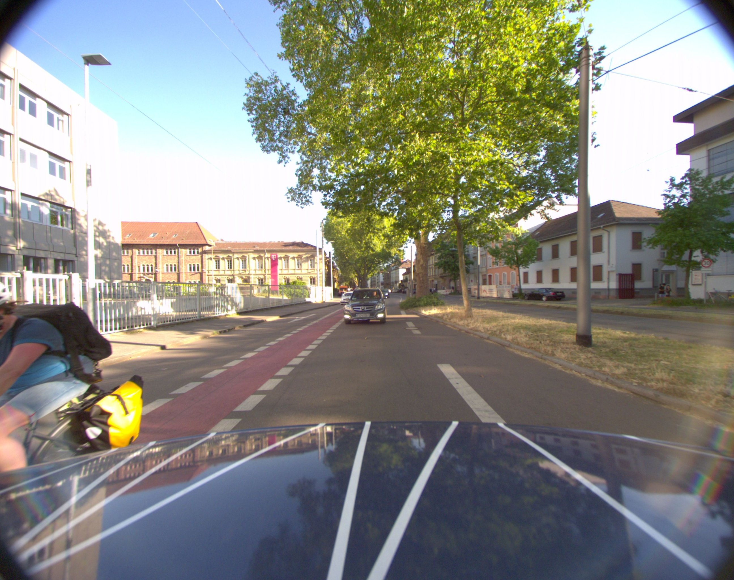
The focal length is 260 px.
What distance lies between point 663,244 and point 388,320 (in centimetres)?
1888

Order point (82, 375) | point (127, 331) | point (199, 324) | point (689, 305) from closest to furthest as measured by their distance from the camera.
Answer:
1. point (82, 375)
2. point (127, 331)
3. point (199, 324)
4. point (689, 305)

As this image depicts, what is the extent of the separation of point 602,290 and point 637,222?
7.27 m

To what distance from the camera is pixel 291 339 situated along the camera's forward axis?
909cm

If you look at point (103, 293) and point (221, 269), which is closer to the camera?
point (103, 293)

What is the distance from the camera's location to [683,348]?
6.23 metres

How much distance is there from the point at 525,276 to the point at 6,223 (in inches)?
2243

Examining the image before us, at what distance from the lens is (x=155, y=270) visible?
53.5m

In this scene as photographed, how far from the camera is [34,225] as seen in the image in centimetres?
2261

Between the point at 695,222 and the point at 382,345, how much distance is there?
22.6 metres

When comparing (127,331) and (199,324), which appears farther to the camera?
(199,324)

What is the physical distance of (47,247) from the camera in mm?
23471

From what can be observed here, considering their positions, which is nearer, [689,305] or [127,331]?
[127,331]

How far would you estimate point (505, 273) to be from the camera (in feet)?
148

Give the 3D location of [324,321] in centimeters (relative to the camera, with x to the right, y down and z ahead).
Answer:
(-236, 155, 1393)

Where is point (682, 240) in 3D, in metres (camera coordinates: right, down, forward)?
(19.94, -3.35, 16.38)

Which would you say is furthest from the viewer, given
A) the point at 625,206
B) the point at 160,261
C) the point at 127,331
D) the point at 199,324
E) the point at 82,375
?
the point at 160,261

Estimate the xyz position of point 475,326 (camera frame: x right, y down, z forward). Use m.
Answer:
(3.87, 1.21, 9.30)

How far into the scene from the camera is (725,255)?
19.0m

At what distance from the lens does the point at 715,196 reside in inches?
641

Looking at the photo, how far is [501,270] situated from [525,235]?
13.0m

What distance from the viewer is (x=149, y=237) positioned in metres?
54.0

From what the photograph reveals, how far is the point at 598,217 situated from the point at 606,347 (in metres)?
33.2
